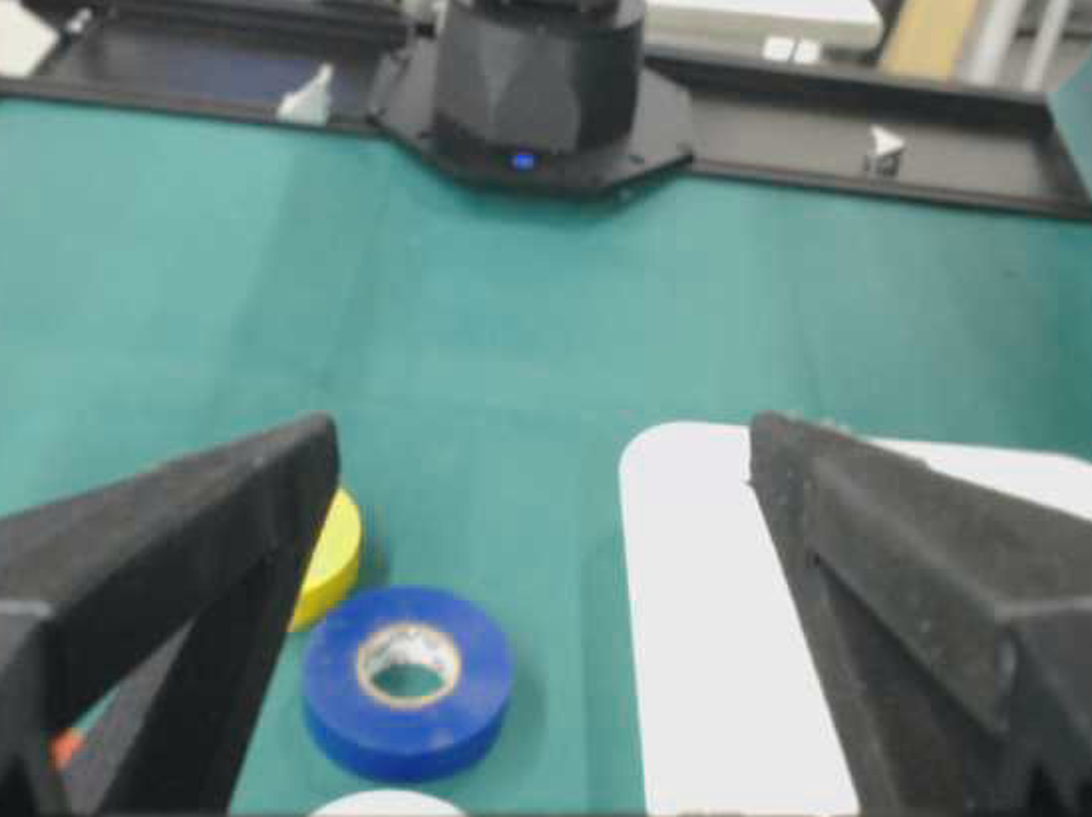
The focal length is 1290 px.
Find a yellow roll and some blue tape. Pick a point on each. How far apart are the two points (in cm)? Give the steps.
Yellow roll: at (335, 561), depth ≈ 47.7 cm
Blue tape: at (388, 736), depth ≈ 41.7 cm
Offset across the image ≈ 5.7 cm
Depth offset = 47.7 − 41.7 = 6.0 cm
Distance = √(offset across the image² + depth offset²) = √(5.7² + 6.0²) = 8.3 cm
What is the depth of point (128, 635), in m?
0.106
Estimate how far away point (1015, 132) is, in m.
0.883
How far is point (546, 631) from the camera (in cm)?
48.8
